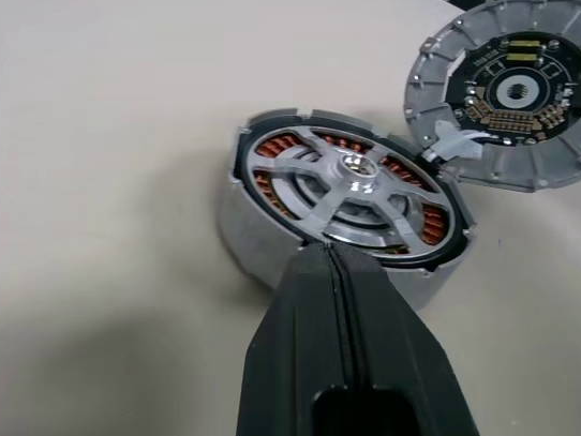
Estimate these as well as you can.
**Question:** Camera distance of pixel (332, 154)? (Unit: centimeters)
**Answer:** 15.8

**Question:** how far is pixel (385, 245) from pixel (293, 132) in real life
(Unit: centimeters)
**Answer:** 6.1

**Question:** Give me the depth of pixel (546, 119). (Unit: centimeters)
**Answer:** 15.8

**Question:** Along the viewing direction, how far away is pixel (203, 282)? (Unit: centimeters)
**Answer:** 13.8

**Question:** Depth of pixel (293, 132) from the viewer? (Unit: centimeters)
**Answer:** 16.4

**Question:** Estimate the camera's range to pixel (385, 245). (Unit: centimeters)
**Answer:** 13.1

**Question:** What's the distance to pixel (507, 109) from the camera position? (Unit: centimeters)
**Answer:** 16.6

